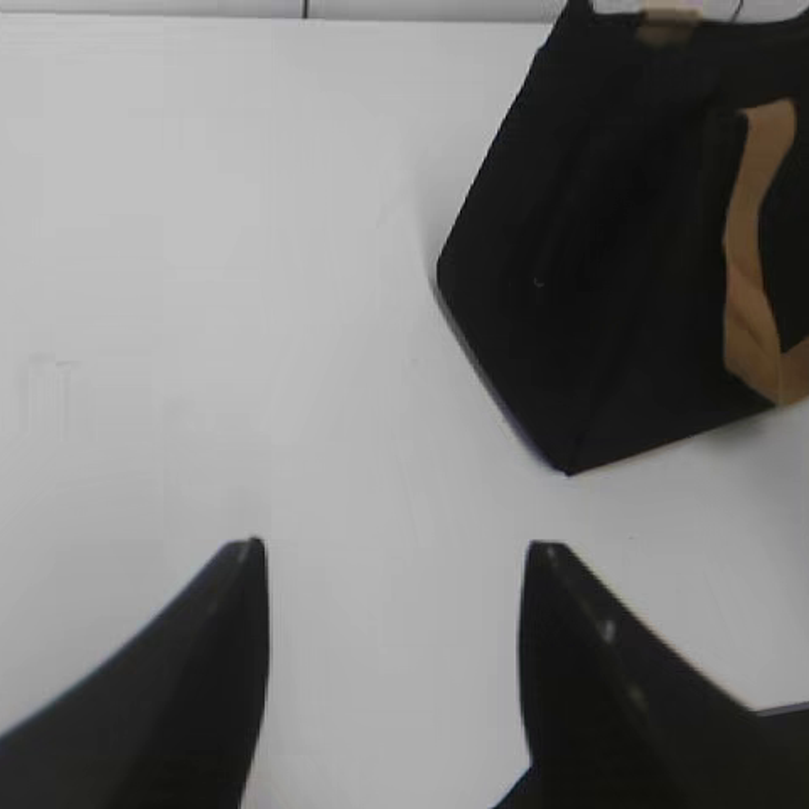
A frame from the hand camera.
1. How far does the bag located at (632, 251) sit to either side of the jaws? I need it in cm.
right by 8.9
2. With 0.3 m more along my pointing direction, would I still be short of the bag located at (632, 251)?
Nope
